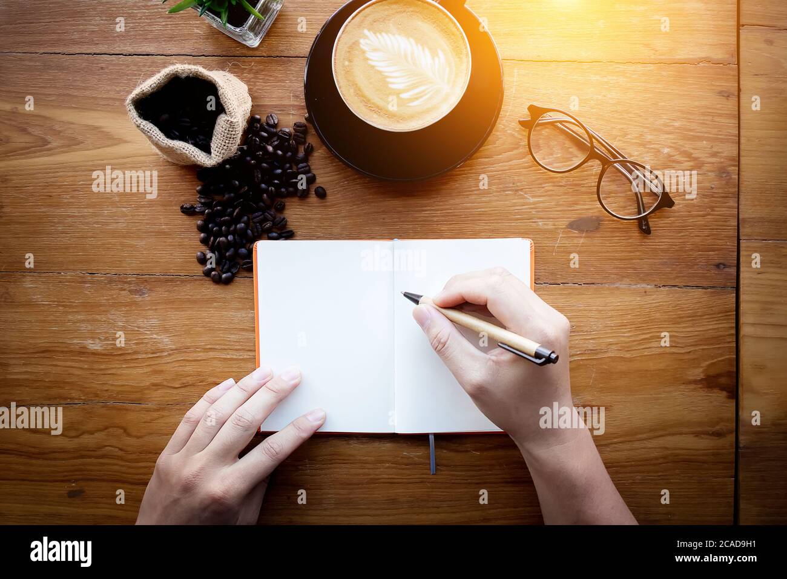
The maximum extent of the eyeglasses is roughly 15.2cm.
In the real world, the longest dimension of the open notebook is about 24.5cm.
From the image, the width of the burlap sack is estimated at 9.3cm.
